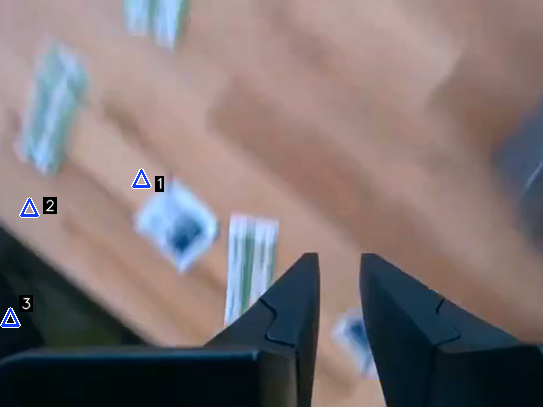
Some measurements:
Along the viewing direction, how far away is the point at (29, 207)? about 323mm
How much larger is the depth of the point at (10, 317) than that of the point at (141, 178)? about 66mm
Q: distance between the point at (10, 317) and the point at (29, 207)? about 107mm
